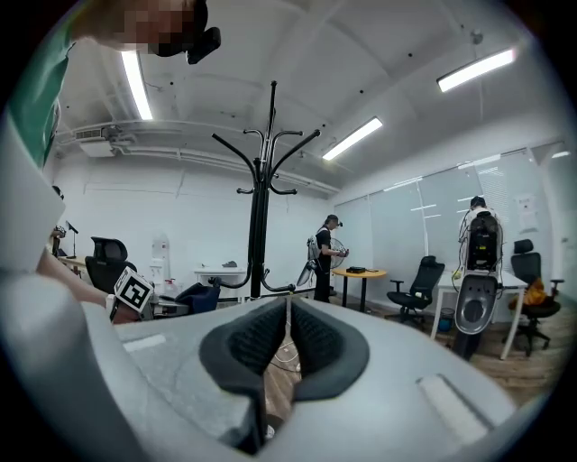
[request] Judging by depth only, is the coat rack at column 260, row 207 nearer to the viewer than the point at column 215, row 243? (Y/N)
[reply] Y
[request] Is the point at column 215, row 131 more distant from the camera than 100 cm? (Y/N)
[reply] Y
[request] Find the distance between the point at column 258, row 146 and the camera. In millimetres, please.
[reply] Maybe 2846 mm.
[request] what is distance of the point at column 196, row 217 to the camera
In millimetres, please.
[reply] About 2365 mm.
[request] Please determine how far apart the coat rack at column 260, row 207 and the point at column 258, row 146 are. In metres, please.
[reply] I'd say 3.124 m.
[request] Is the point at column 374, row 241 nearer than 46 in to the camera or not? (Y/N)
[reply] N
